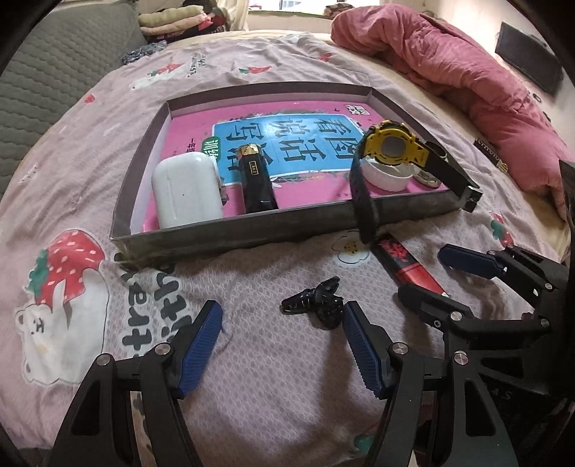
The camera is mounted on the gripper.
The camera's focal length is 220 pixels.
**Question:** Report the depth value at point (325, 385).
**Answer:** ~0.107 m

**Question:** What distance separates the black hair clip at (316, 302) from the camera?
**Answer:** ~0.127 m

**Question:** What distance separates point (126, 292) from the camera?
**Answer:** ~0.121 m

